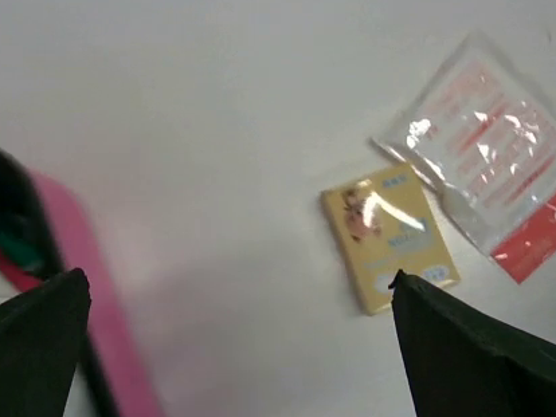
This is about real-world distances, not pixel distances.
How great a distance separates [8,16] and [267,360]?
34.6 cm

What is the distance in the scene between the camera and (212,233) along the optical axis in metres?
0.397

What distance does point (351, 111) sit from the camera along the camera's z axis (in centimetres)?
39.9

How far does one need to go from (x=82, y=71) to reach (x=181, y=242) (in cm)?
15.9

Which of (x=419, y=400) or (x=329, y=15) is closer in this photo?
(x=419, y=400)

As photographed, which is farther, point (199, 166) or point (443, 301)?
point (199, 166)

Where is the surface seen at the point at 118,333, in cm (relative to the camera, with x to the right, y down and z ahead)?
(-11.4, 8.9, 37.1)

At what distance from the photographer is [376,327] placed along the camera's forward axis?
383 millimetres

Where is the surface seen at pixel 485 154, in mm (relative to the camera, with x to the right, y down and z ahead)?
(147, -38, 377)

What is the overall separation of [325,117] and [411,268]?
0.428 ft

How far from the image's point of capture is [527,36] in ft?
1.305

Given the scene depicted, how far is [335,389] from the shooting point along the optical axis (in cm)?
38.0

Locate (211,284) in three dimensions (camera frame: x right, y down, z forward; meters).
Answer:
(-0.050, 0.057, 0.393)

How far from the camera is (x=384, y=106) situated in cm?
39.8

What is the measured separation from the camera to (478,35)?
0.397 m

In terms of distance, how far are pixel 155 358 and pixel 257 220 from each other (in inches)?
5.07

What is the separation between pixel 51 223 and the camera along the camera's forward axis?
0.307m

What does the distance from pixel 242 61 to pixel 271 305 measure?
18.8 cm

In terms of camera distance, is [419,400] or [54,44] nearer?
[419,400]

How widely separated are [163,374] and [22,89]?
0.253m

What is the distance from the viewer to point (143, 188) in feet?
1.324
